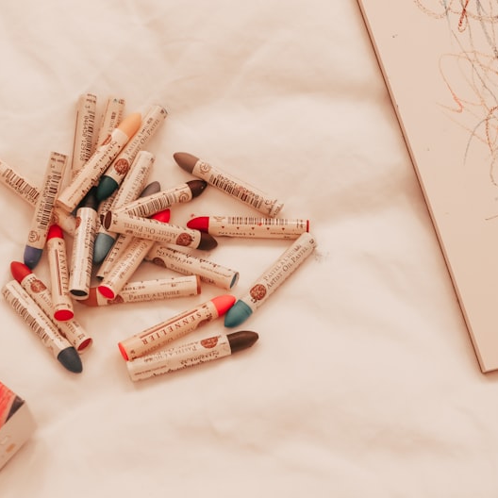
Physically, the oil pastel crayon at pixel (x=190, y=355) is about 3 in in length.
